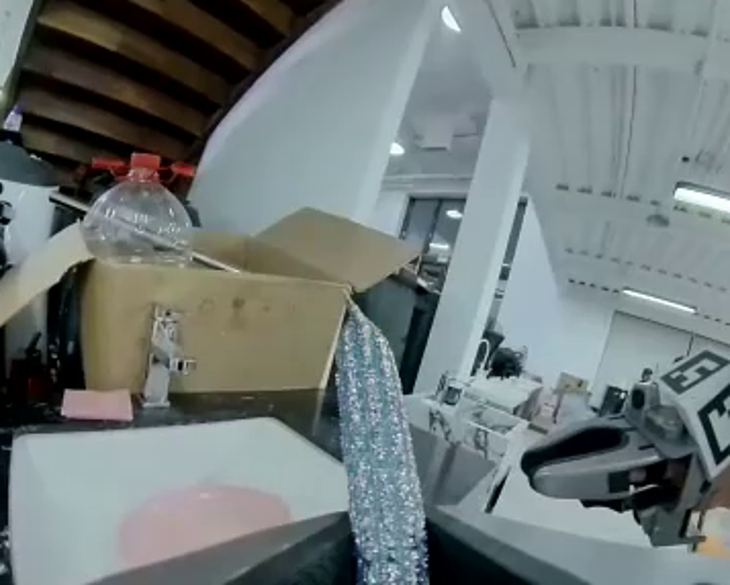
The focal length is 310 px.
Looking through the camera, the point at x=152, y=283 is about 47 cm away.
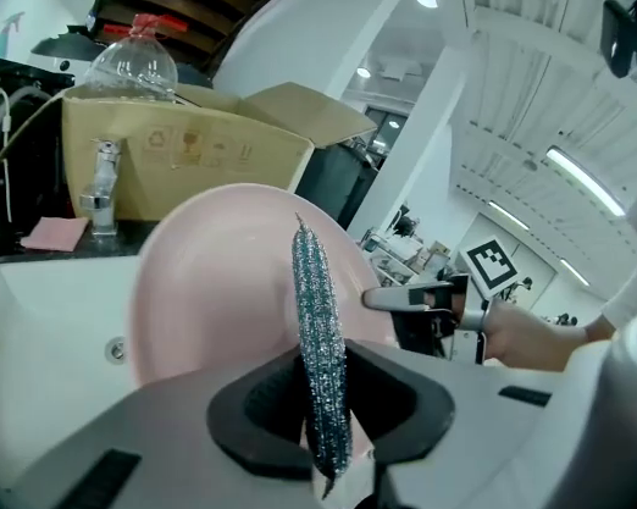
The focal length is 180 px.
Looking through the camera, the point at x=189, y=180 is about 33 cm away.
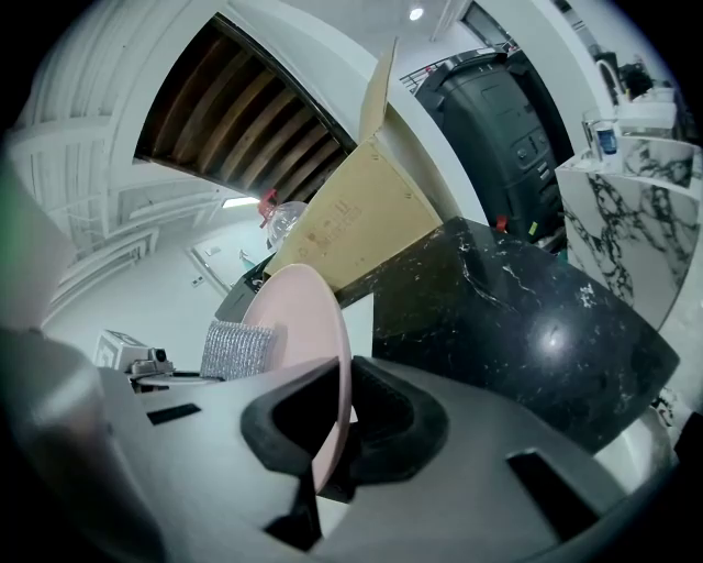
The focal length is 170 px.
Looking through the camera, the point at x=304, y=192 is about 230 cm away.
